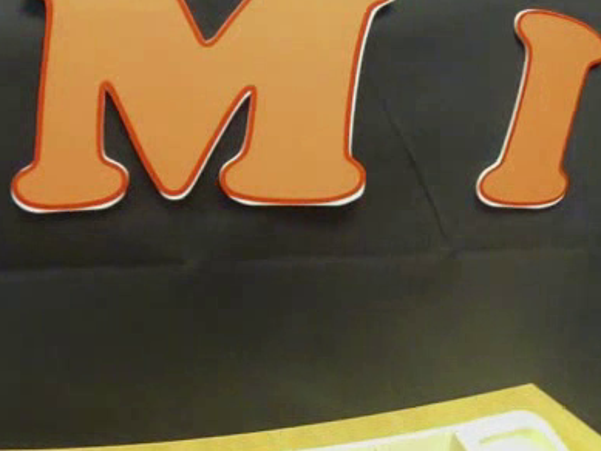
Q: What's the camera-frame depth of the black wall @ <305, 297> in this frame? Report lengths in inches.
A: 23.8 in.
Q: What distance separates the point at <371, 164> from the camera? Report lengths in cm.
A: 54.7 cm.
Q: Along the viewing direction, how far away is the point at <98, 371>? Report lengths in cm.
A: 58.0 cm.
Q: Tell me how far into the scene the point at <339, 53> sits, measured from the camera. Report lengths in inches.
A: 19.1 in.
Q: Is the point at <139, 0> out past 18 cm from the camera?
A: Yep.
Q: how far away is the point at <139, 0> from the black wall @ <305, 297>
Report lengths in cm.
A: 43.0 cm.
